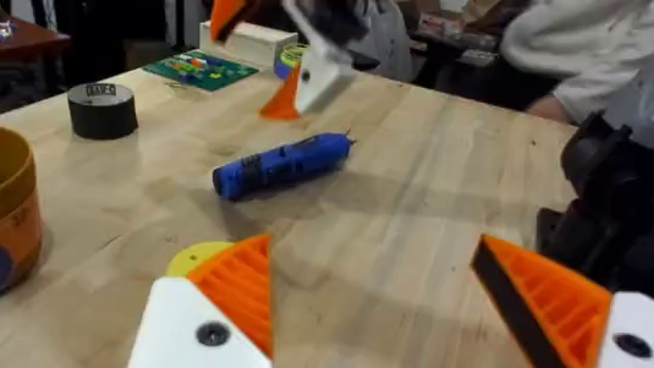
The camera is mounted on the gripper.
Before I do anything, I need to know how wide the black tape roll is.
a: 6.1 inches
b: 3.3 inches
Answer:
b
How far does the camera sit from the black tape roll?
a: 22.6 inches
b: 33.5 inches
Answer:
a
